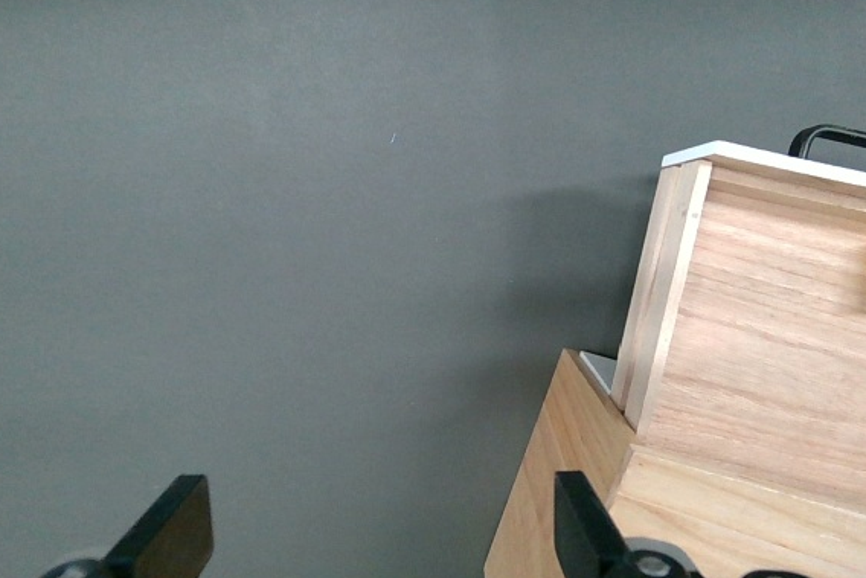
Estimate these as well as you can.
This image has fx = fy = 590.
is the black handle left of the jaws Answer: No.
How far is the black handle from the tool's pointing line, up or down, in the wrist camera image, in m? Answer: 0.148 m up.
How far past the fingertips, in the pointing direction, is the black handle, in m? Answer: 0.255 m.
